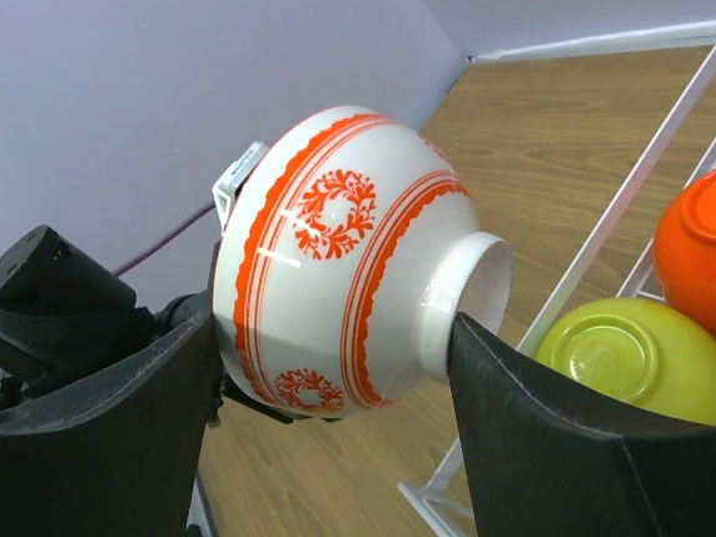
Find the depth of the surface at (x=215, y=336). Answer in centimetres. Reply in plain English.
Its depth is about 14.5 centimetres.

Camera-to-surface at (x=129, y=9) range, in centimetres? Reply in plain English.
The camera is 57.6 centimetres from the surface at (x=129, y=9).

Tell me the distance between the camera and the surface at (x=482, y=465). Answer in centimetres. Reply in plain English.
11.2 centimetres, roughly.

